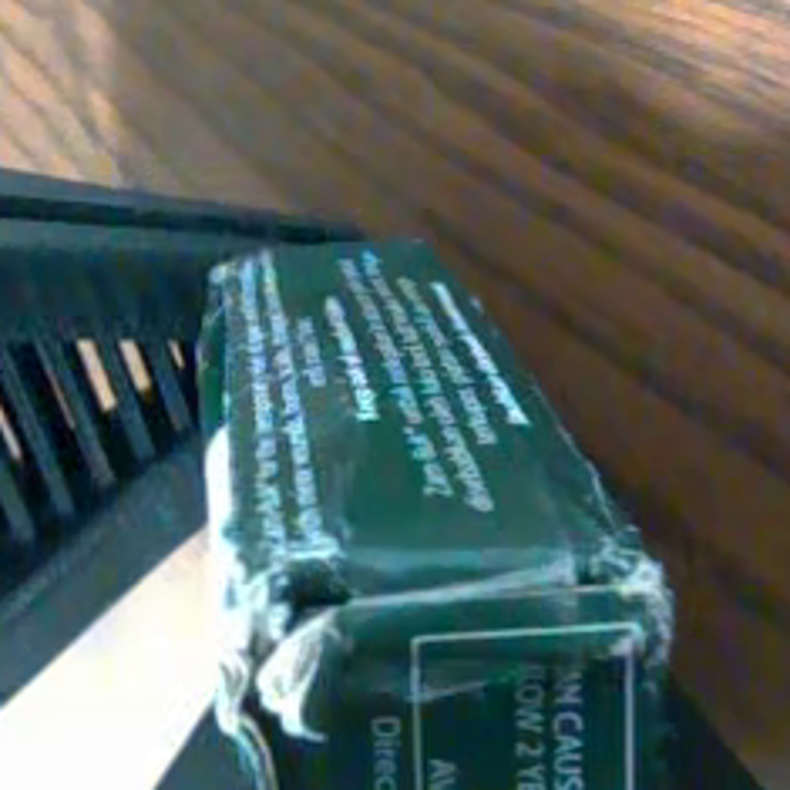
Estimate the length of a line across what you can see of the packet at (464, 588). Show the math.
True span ≈ 2.8 cm
Edge pixels: (223, 597), (663, 582)
Span in the image = √((663 - 223)² + (597 - 582)²) = 440 px
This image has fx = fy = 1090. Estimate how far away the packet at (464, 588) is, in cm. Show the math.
Distance = focal length · true span / span in the image = 1090 · 2.8 / 440 = 6.9 cm
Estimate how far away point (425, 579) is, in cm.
6.6
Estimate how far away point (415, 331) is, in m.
0.098
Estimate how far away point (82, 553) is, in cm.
11.2
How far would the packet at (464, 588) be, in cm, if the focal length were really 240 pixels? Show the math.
Distance = focal length · true span / span in the image = 240 · 2.8 / 440 = 1.5 cm
